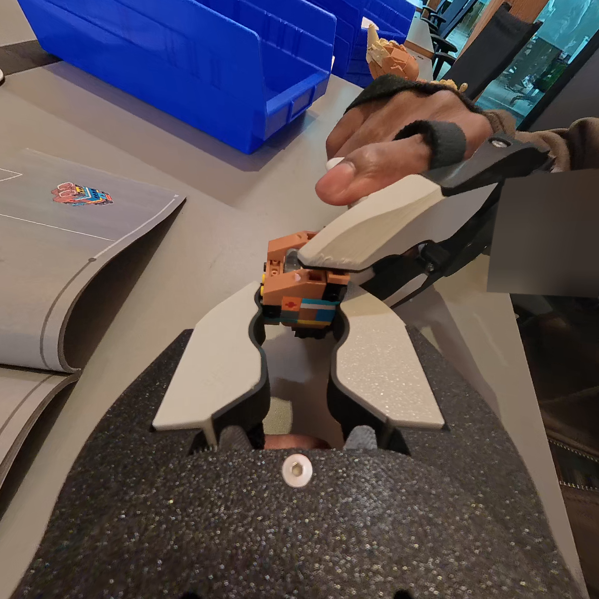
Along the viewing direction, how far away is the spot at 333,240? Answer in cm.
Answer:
8.7 cm
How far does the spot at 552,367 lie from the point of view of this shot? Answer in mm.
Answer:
250 mm
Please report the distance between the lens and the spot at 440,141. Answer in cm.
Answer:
9.5 cm
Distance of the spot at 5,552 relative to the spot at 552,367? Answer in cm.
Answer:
39.8 cm
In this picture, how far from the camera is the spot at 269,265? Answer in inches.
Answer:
4.4 in
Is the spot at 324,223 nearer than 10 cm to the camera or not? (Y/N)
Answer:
N
